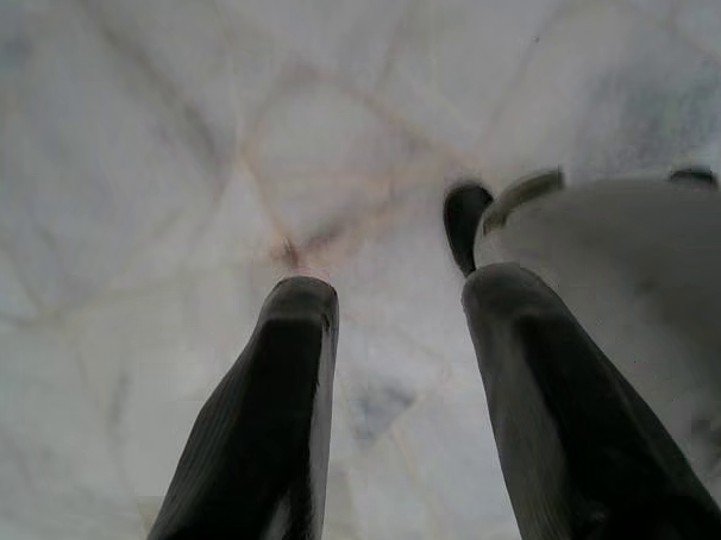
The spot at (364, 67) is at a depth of 23.3 in.
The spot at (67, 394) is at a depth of 31.3 in.
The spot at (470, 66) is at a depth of 22.5 in.
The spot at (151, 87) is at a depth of 25.2 in.
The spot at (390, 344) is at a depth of 26.0 in.
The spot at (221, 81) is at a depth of 24.5 in.
